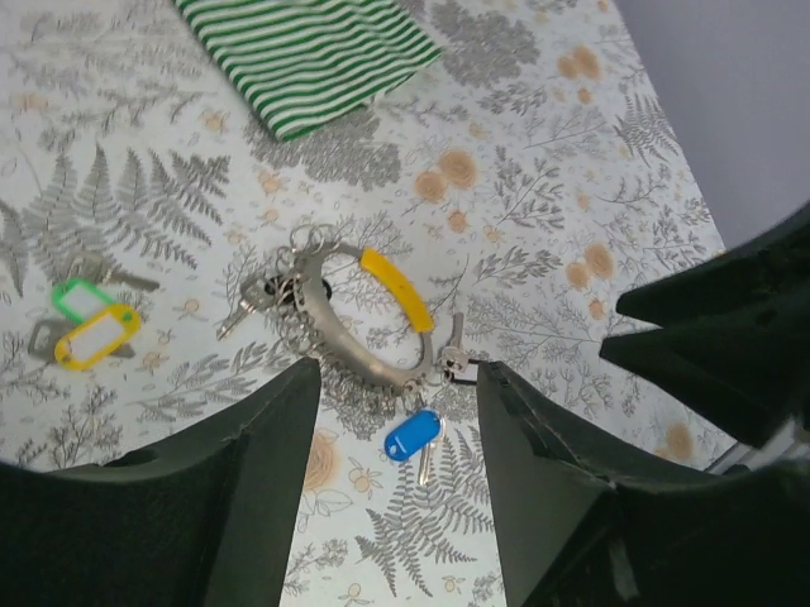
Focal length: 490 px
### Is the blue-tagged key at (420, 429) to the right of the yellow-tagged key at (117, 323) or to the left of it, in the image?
right

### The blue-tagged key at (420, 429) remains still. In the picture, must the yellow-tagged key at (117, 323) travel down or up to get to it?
down

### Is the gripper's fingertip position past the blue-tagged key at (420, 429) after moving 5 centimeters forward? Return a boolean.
false

